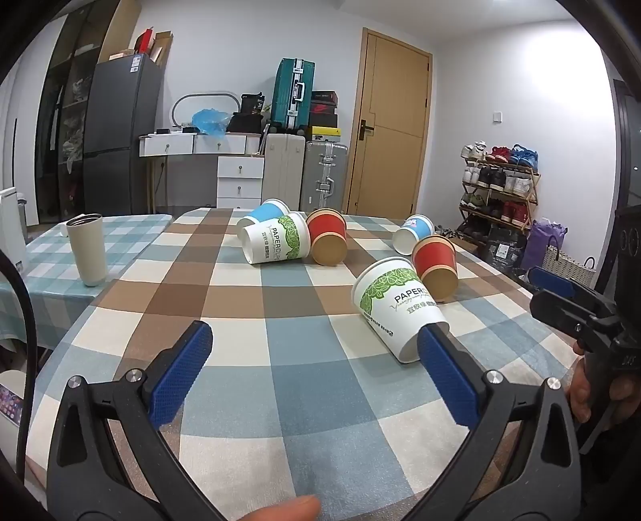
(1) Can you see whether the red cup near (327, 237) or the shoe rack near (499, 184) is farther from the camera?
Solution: shoe rack
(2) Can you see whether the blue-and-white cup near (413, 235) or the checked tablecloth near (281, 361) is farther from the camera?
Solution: blue-and-white cup
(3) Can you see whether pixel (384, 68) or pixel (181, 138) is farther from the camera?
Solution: pixel (384, 68)
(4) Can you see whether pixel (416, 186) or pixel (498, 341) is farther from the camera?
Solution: pixel (416, 186)
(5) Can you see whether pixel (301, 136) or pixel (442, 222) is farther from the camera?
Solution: pixel (442, 222)
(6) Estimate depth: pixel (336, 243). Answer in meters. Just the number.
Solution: 0.38
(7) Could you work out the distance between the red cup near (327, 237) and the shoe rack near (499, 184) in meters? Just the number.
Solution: 1.90
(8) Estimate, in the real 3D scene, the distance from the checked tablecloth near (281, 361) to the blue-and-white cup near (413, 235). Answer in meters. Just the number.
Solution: 0.35
